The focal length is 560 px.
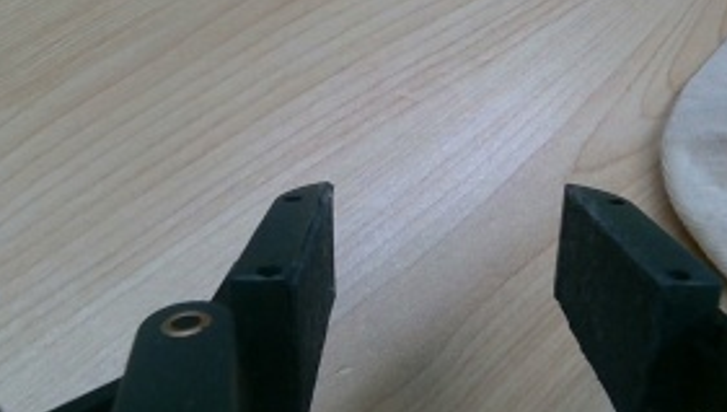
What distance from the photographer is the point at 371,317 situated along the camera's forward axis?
0.138 m

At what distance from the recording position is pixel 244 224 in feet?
0.503

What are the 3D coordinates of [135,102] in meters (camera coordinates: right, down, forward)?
(-0.070, -0.032, 0.177)

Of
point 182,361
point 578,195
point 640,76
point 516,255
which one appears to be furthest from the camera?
point 640,76

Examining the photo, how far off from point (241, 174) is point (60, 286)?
0.177ft

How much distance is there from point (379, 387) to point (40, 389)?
0.079m

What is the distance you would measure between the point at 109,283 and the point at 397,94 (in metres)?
0.097

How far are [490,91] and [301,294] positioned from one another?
0.385ft

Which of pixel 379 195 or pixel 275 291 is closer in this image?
pixel 275 291

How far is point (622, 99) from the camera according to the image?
168mm

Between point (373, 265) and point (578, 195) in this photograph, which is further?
point (373, 265)

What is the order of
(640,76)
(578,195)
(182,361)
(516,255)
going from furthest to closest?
(640,76), (516,255), (578,195), (182,361)

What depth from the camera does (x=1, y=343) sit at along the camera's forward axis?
14.0 centimetres

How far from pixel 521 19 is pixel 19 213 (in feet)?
0.542

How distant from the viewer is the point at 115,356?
13.7cm

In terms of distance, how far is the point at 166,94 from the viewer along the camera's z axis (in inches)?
7.00

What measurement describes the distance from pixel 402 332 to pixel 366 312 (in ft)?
0.034

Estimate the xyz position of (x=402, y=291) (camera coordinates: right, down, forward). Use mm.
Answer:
(10, 21, 141)

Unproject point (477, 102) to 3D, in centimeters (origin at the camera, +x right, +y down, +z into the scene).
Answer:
(3.5, -3.2, 17.0)

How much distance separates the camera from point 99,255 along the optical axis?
0.495 feet

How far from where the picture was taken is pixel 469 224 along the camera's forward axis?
14.9 cm

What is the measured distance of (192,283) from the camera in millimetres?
145

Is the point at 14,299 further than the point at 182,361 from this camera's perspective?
Yes
